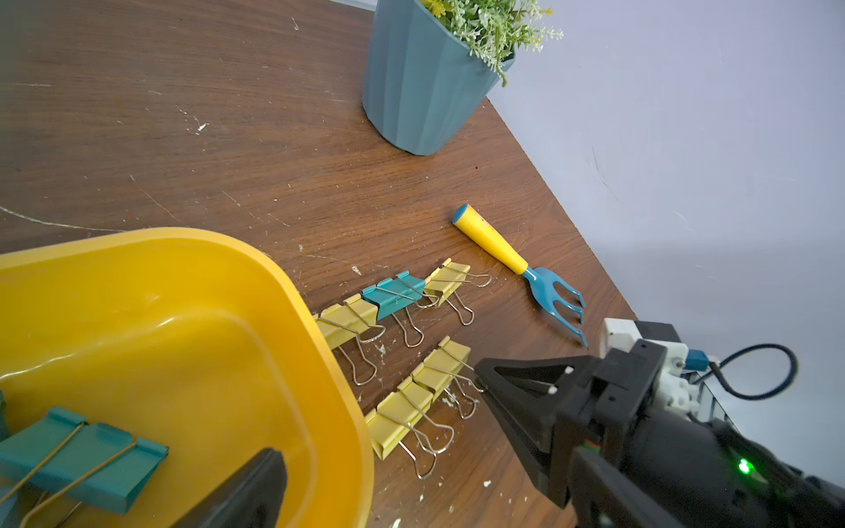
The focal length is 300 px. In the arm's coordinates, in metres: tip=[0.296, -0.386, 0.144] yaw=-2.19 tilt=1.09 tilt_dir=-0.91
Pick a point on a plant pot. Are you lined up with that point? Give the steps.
Plant pot: at (427, 85)
Where the gripper would land if lowered vertically: (366, 463)
Offset right in the picture ≈ 0.017 m
Offset up in the picture ≈ 0.275 m
Picture right, in the arm's axes = (cos(yaw), sin(yaw)) = (cos(-2.19), sin(-2.19)) = (-0.580, -0.814)
Picture up, in the arm's axes = (-sin(yaw), cos(yaw)) = (0.814, -0.580)
Move = offset right × picture right + offset up × picture up = 0.017 × (-0.580, -0.814) + 0.275 × (0.814, -0.580) = (0.214, -0.173) m
Goal = tip + move = (0.296, -0.386) + (0.214, -0.173) = (0.510, -0.559) m
Distance to move = √(0.214² + (-0.173)²) = 0.275 m
Lined up (within 0.02 m)? 0.275 ≥ 0.02, so no
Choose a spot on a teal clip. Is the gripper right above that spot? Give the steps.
Teal clip: at (110, 490)
Where the gripper would land if lowered vertically: (366, 463)
Offset right in the picture ≈ -0.098 m
Offset up in the picture ≈ -0.010 m
Picture right, in the arm's axes = (cos(yaw), sin(yaw)) = (cos(-2.19), sin(-2.19)) = (-0.580, -0.814)
Picture up, in the arm's axes = (-sin(yaw), cos(yaw)) = (0.814, -0.580)
Move = offset right × picture right + offset up × picture up = -0.098 × (-0.580, -0.814) + (-0.010) × (0.814, -0.580) = (0.049, 0.086) m
Goal = tip + move = (0.296, -0.386) + (0.049, 0.086) = (0.345, -0.300) m
Distance to move = √(0.049² + 0.086²) = 0.099 m
Lined up (within 0.02 m)? 0.099 ≥ 0.02, so no
